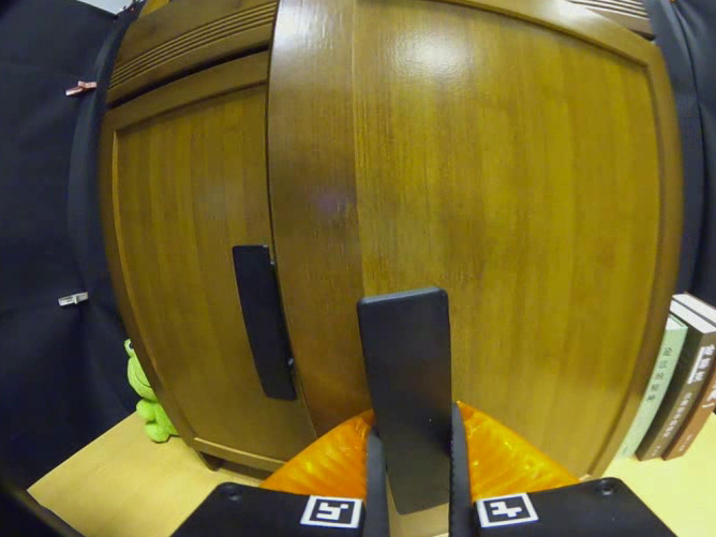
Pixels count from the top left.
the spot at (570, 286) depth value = 16.5 cm
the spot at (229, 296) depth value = 29.0 cm
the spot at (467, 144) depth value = 13.6 cm
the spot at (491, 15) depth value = 11.6 cm
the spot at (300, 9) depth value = 10.0 cm
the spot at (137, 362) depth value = 47.7 cm
